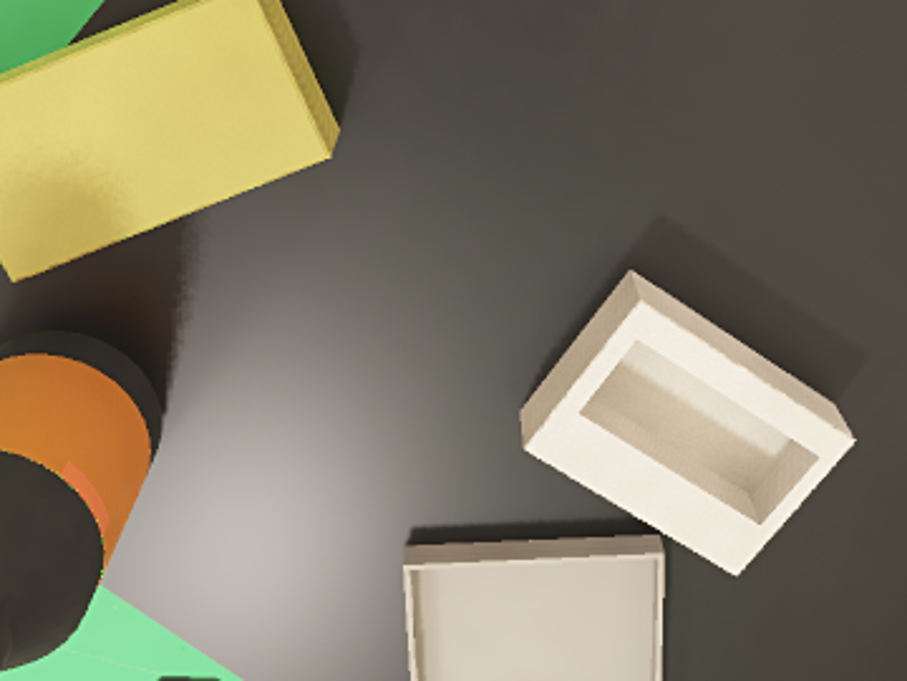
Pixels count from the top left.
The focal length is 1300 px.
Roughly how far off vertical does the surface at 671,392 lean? Approx. 90°
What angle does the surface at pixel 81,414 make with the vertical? Approx. 0°
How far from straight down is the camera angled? Approx. 24°
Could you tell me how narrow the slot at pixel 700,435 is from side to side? Approx. 2.5 cm
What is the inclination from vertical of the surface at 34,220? Approx. 90°
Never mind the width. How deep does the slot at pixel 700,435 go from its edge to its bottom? Approx. 1.7 cm
